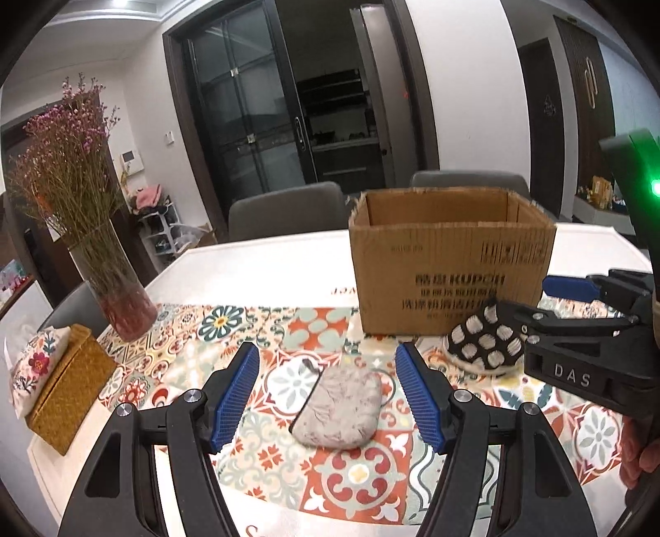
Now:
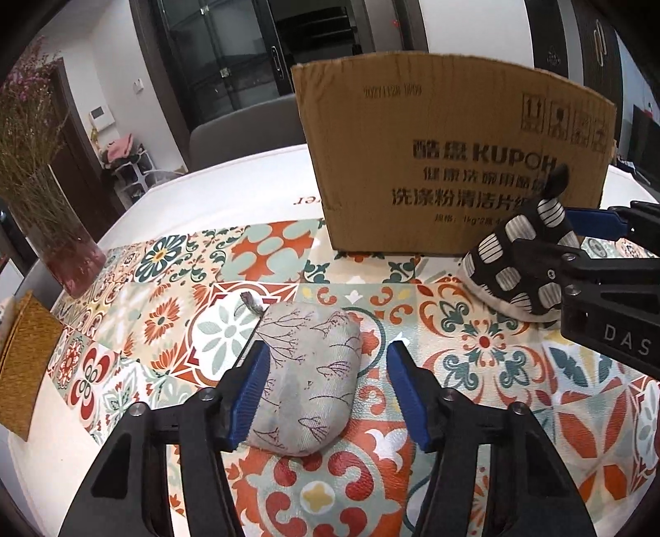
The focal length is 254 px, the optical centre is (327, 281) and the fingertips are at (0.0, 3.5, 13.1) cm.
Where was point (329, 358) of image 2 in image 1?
[367, 395]
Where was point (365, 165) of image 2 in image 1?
[387, 287]
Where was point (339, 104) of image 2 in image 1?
[376, 254]
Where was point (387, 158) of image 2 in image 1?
[400, 284]
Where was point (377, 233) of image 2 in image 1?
[392, 323]
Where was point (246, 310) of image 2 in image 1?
[306, 370]
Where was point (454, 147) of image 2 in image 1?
[439, 277]
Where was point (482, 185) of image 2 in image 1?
[455, 296]
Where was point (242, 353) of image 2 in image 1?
[310, 396]
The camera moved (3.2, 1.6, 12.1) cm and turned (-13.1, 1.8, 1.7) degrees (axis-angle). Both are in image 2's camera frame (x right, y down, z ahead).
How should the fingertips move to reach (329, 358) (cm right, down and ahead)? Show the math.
In image 1: (367, 395)
Lens distortion: too large to triangulate
Depth by eye ≈ 12.6 cm
Right of the camera ≈ 0.1 cm
Down from the camera ≈ 4.0 cm
From the fingertips = (right, down, depth) − fingertips = (0.1, 4.0, 12.6) − (0.0, 3.5, 13.1) = (0.1, 0.5, -0.5) cm
Between the fingers? yes
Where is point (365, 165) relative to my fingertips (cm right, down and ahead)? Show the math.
In image 1: (387, 287)
Lens distortion: too large to triangulate
Depth by eye ≈ 14.7 cm
Right of the camera ≈ 2.4 cm
Down from the camera ≈ -7.3 cm
From the fingertips = (right, down, depth) − fingertips = (2.4, -7.3, 14.7) − (0.0, 3.5, 13.1) = (2.4, -10.8, 1.6) cm
Between the fingers? no
